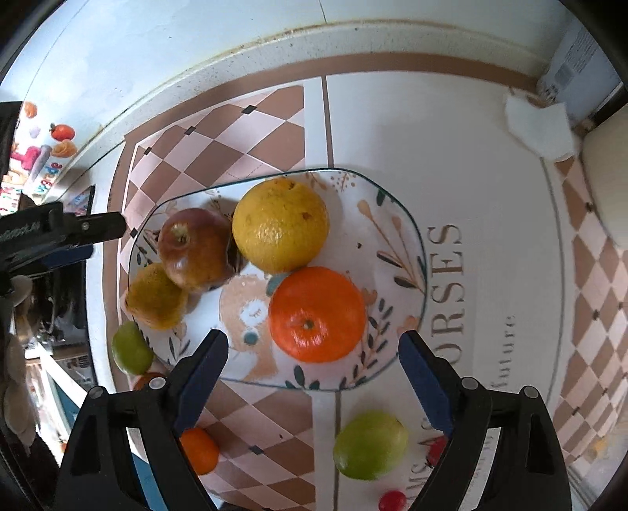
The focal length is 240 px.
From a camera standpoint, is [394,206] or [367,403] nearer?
[394,206]

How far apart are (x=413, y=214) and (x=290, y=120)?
145mm

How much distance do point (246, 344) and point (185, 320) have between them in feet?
0.24

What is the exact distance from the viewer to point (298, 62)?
205 millimetres

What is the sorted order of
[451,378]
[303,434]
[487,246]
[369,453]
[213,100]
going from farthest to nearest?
[213,100] → [303,434] → [487,246] → [369,453] → [451,378]

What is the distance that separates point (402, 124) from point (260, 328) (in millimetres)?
216

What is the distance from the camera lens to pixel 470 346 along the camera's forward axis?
0.16m

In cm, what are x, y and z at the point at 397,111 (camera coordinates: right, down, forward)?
(7.9, -14.3, 18.1)

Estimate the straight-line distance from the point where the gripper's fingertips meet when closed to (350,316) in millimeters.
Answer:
24

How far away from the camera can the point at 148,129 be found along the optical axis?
25.8 cm

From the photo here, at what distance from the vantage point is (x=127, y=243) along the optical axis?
0.817ft

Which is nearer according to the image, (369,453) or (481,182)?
(369,453)

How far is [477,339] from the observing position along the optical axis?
15.7cm

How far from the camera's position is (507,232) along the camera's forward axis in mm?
155

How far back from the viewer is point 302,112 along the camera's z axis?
0.20 metres

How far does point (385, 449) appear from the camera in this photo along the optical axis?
0.13 m

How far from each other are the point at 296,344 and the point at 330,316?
2.6 cm

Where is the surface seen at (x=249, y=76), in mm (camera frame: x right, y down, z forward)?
(-75, -229, 218)

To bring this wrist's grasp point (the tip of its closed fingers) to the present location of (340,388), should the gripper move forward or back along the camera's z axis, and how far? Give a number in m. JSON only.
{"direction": "forward", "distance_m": 0.022}

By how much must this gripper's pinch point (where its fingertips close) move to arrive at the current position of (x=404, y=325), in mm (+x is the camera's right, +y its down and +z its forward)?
(61, 3, 21)

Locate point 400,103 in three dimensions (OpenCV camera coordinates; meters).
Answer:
(0.084, -0.155, 0.181)

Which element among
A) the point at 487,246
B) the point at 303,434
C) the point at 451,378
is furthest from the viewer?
the point at 303,434

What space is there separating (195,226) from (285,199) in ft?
0.22

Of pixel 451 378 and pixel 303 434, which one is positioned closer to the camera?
pixel 451 378

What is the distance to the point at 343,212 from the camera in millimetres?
177

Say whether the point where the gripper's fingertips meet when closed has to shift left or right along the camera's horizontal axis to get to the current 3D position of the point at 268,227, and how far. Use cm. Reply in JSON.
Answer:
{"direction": "left", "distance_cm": 2.5}

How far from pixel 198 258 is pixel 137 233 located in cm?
17.6
